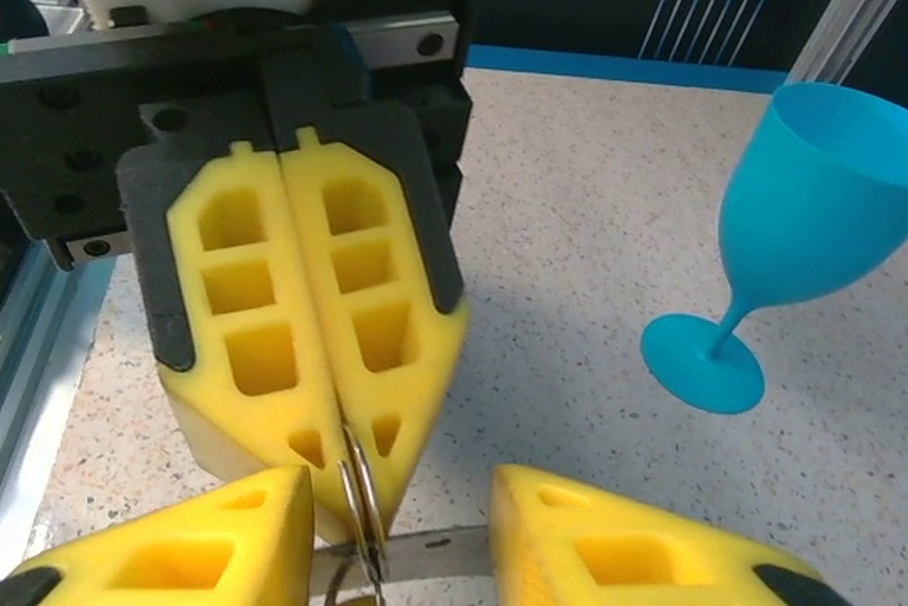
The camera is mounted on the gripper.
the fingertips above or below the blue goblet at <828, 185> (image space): Below.
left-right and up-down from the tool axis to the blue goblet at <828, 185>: Right: 17.7 cm, down: 2.1 cm.
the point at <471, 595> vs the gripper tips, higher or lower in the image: Lower.
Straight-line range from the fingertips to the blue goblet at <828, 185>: 25.7 cm.
